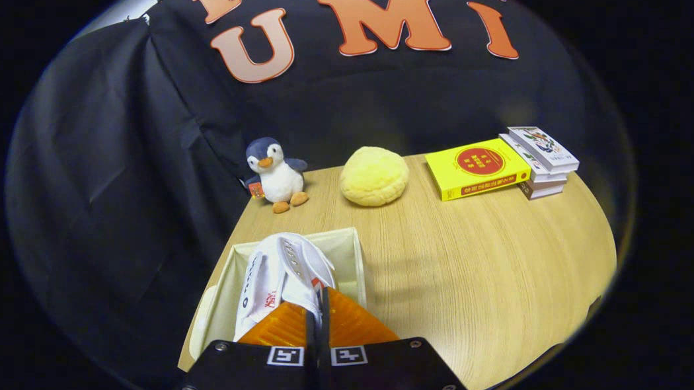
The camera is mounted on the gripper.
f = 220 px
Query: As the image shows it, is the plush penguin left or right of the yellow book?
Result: Left.
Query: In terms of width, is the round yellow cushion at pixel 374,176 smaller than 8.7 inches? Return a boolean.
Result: True
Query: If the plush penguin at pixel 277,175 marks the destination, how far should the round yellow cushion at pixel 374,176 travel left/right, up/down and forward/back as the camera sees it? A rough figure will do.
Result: Left by 9 inches, up by 1 inch, forward by 4 inches.
